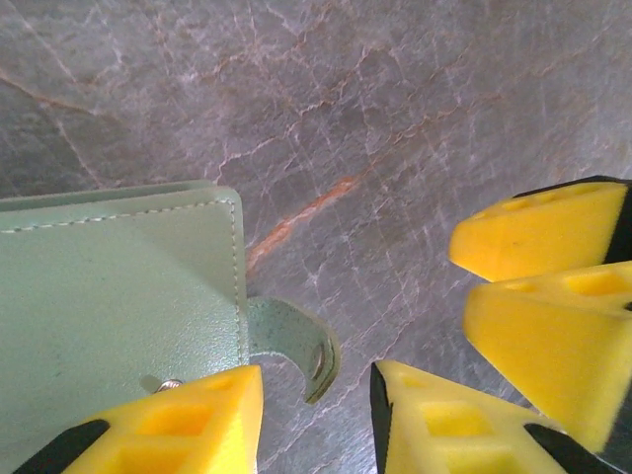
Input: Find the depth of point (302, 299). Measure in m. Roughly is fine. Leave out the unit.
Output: 0.15
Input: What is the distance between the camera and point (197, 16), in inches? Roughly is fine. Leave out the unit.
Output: 4
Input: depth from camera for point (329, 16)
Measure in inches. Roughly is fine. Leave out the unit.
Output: 5
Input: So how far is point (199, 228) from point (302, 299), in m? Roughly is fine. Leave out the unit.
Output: 0.06
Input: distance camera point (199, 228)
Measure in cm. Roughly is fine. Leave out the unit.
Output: 10
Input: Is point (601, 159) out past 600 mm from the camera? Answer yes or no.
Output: No
